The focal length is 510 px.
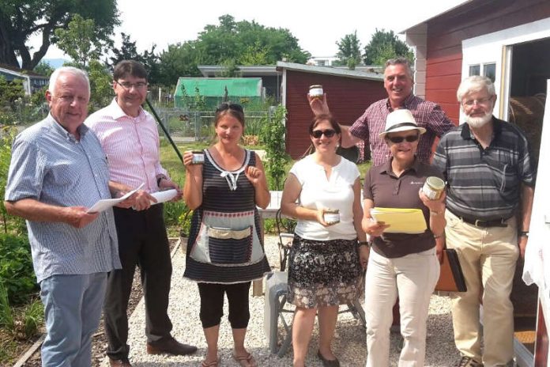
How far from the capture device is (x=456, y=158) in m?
3.25

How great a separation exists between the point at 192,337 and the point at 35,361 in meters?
1.13

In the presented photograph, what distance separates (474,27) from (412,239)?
3052 millimetres

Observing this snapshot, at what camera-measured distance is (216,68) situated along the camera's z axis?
38.5 metres

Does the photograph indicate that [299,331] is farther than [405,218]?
Yes

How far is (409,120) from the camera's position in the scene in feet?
9.61

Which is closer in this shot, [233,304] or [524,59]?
[233,304]

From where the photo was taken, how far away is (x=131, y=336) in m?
4.06

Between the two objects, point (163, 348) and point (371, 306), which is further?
point (163, 348)

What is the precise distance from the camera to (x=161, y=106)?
2841cm

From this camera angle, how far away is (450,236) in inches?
135

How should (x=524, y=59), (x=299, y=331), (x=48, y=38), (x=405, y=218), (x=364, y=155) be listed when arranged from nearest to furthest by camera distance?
(x=405, y=218), (x=299, y=331), (x=524, y=59), (x=364, y=155), (x=48, y=38)

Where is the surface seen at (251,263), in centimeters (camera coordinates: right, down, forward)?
(-15, 51, 323)

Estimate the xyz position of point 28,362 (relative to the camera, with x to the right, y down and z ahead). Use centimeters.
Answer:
(-175, 127, 364)

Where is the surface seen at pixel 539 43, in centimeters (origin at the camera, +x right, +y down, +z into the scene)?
(280, -148, 541)

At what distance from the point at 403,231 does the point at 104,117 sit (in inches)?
76.8

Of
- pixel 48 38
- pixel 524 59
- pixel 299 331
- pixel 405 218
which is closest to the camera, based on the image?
pixel 405 218

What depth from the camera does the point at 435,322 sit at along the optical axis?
428 centimetres

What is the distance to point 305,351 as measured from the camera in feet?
11.0

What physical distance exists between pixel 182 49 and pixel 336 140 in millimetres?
50562

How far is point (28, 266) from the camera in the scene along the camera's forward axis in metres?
4.89

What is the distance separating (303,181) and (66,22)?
57295 mm

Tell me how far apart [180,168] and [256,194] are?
9.65 m
